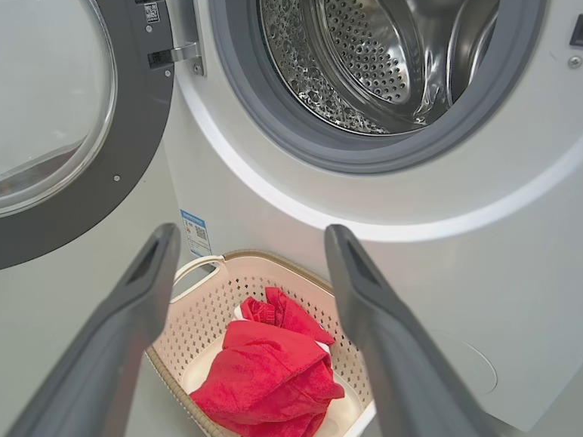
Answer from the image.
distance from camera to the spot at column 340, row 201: 44.0 cm.
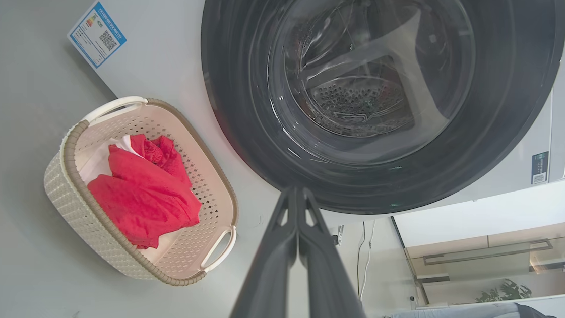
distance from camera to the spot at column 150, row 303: 44.6 cm.
